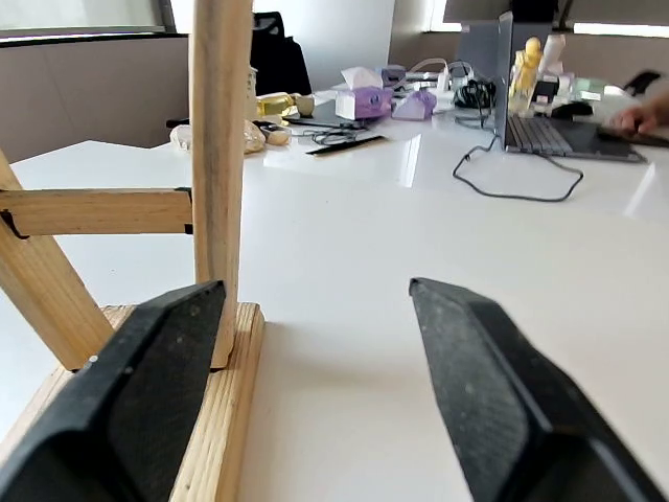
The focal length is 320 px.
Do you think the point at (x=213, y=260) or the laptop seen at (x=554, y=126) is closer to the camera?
point at (x=213, y=260)
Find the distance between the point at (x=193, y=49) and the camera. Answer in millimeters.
102
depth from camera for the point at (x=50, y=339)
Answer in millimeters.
172
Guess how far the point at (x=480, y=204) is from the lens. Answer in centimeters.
41.5
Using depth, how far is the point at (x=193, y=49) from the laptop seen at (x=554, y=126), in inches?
32.0
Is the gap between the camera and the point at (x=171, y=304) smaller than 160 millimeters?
Yes.
